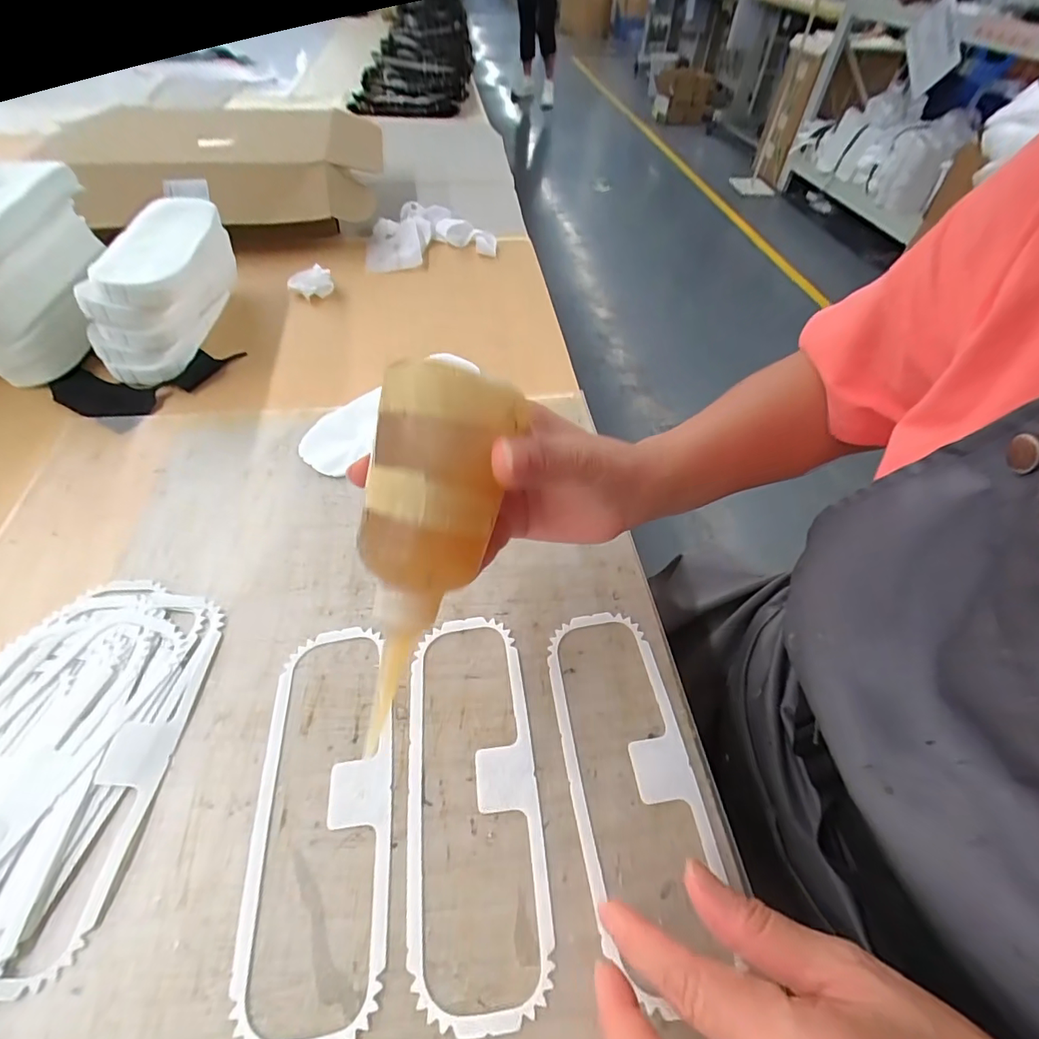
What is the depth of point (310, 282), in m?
0.57
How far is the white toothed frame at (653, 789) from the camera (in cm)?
28.1
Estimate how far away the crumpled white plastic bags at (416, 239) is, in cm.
68.1
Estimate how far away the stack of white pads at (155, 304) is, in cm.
49.2
